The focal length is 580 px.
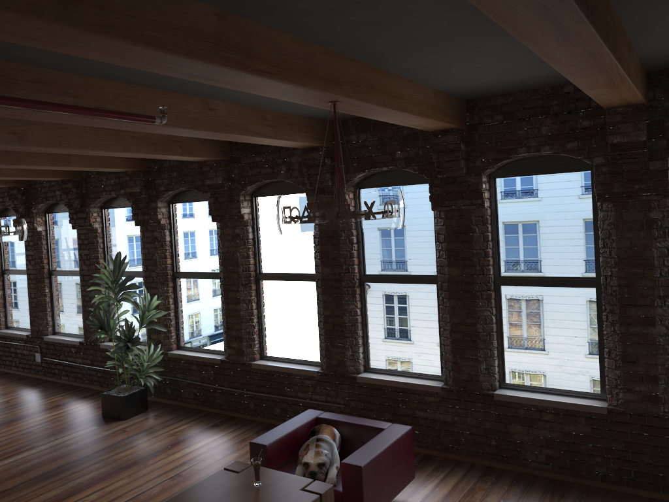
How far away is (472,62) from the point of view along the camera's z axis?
12.8 feet

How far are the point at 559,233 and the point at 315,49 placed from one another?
301 centimetres

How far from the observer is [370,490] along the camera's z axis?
4.25m

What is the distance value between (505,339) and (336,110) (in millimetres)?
2870

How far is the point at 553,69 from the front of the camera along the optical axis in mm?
4256

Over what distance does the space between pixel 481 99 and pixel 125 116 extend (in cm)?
324

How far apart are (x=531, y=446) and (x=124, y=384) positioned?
18.7 feet

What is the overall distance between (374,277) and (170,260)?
3120 millimetres

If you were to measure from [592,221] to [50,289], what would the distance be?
324 inches

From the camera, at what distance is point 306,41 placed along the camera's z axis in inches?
126

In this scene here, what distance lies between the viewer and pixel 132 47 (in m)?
2.26

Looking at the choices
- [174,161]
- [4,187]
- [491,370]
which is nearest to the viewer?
[491,370]

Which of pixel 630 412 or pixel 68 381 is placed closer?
pixel 630 412

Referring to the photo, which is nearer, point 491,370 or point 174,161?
point 491,370

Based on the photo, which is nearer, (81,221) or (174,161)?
(174,161)

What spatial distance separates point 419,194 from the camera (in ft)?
19.2

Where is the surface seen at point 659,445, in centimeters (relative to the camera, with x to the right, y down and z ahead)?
(260, 177, 462)

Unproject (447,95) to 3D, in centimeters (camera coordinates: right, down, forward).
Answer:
(96, -109, 493)

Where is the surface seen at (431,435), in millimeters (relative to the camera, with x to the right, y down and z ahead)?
(956, 2076, 5704)

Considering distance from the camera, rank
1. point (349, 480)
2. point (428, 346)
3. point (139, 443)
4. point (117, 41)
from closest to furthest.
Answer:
point (117, 41)
point (349, 480)
point (428, 346)
point (139, 443)

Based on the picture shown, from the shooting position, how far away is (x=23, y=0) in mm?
1873

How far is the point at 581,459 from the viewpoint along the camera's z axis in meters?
4.94

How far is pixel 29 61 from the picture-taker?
329cm
